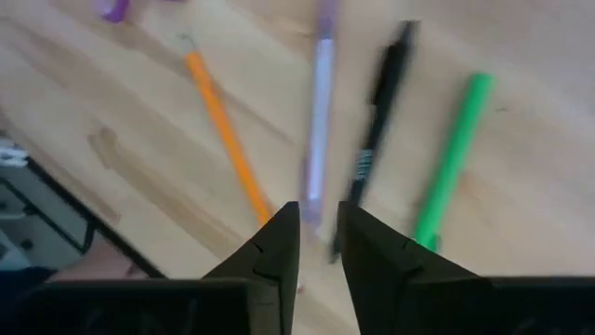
Query: According to the camera on the gripper, do we move up or down to point at the green marker? Use a full sentence.
Result: Seen from the hand camera, aiming at the green marker calls for a shift up.
Query: Would the gripper still be short of the purple pen at column 310, row 206 after advancing 2.9 in in the direction it points?
Result: Yep.
Query: What translation of the gripper, in its own frame, lands the fingertips on the black pen at column 397, row 54? Use a full sentence.
Result: Relative to the gripper's fingertips, the black pen at column 397, row 54 is positioned 1.4 in to the right, 2.2 in up and 2.3 in forward.
Query: How far ahead along the tool axis is the green marker from the TCP? Use a full sentence.
Result: For the fingertips to be even with the green marker, the arm must advance 1.8 in.
Query: How much approach distance remains between the fingertips and the orange pencil? Use a full sentence.
Result: Depth-wise, along the approach, the orange pencil lies in front of the fingers by 5.1 in.
Query: How far left or right of the fingertips is the orange pencil? Use a full sentence.
Result: For the fingers to line up with the orange pencil, the hand should shift 3.1 in to the left.
Query: For alignment with the green marker, what lateral step should the arm take? Use a full sentence.
Result: Seen from the wrist camera, the green marker is offset from the fingertips by 2.6 in to the right.
